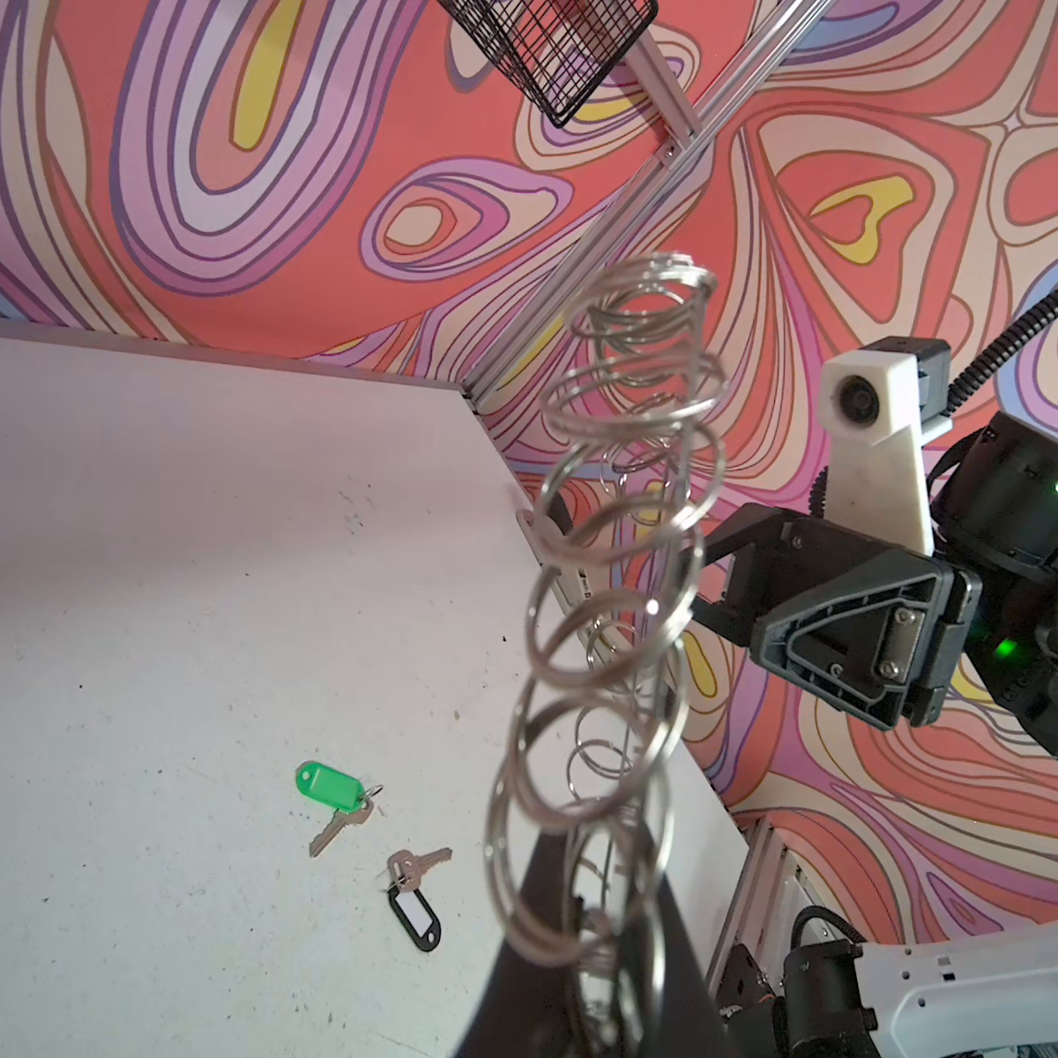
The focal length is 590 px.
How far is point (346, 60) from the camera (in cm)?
47.1
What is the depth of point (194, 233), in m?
0.501
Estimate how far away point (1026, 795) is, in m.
0.666
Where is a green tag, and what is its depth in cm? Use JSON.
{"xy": [333, 787], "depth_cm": 41.2}
